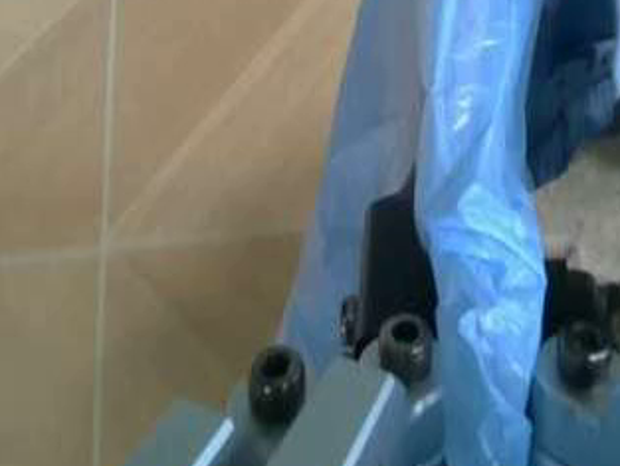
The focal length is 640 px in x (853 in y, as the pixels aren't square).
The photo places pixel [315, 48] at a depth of 54 cm.
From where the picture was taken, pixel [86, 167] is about 51 cm away.
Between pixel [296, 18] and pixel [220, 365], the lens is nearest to pixel [220, 365].
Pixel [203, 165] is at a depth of 51 cm.
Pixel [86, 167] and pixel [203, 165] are 8 cm apart.
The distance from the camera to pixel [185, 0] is 55 cm.
